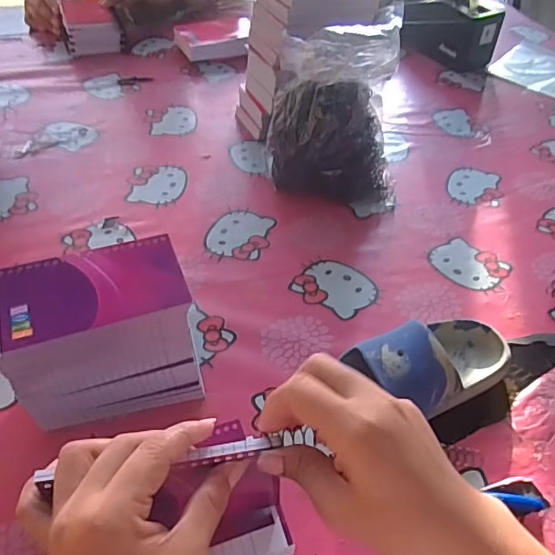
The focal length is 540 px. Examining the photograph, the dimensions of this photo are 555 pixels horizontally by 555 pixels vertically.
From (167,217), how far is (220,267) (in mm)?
103

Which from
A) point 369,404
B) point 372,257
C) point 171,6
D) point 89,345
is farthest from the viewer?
point 171,6

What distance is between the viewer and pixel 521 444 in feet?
1.438

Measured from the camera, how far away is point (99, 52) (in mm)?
922

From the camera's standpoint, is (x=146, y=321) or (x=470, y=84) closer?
(x=146, y=321)

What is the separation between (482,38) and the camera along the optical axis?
0.900m

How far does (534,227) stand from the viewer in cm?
63.9

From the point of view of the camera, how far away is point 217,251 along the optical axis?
594 millimetres

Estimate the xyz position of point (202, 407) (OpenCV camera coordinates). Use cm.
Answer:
(-6.4, 11.1, 45.8)

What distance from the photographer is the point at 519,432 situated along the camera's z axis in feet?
1.464

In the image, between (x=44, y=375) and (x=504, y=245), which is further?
(x=504, y=245)

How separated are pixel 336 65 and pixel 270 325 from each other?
278mm

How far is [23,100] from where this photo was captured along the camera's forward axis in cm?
80.7

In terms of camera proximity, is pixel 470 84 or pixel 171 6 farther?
pixel 171 6

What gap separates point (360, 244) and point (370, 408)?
1.202ft

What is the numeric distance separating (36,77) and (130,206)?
0.368 metres

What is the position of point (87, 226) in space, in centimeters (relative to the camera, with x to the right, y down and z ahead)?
(-21.6, -5.8, 61.7)

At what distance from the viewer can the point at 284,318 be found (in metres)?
0.531

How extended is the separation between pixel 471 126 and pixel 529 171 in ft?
0.404

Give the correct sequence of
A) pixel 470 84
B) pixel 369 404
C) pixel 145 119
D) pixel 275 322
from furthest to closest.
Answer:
1. pixel 470 84
2. pixel 145 119
3. pixel 275 322
4. pixel 369 404

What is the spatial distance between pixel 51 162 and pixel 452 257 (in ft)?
1.691

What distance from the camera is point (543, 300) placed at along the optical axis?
55.1 centimetres

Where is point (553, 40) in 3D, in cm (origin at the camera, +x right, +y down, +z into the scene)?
(53.7, -45.9, 104.2)
